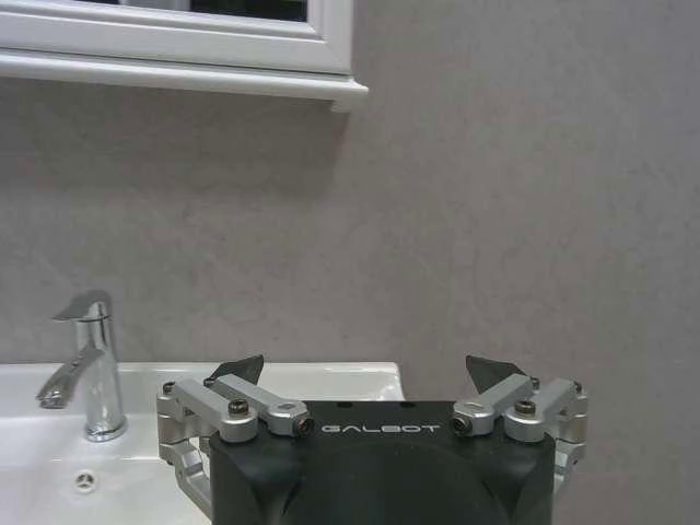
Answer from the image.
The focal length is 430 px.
Can you tell how far the spot at (690, 207) is from the camera? (in cm)

67.1 centimeters

Hey, which is nearer the camera, the spot at (188, 20) or the spot at (171, 143)?

The spot at (188, 20)

Report the point-to-point distance between the spot at (188, 20) and the spot at (651, 247). (in cm)

72.9 centimeters

I need to know: is the spot at (35, 254) nearer the camera than the spot at (651, 247) is? (yes/no)

Yes

Along the viewing direction, how far away is the spot at (310, 201)? (in cm)

60.0 centimeters

Estimate the distance from the camera to the spot at (91, 289). (in cm)

58.6 centimeters

what is distance between the spot at (690, 207) and the spot at (91, 289)
(in cm)

91.0 centimeters

What's the length of the vector from the spot at (310, 201) to the spot at (171, 143)? (in cm)

19.7 centimeters

